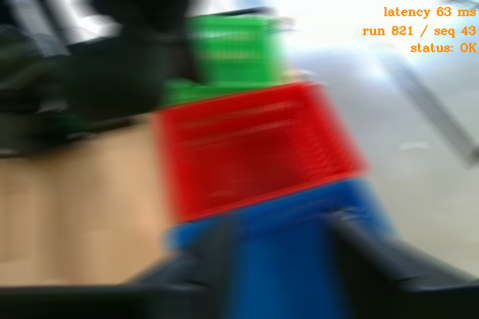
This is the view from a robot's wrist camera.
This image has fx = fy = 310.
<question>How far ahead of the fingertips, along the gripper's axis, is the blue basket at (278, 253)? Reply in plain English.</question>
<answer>The remaining forward travel before the fingers are even with the blue basket at (278, 253) is 0.135 meters.</answer>
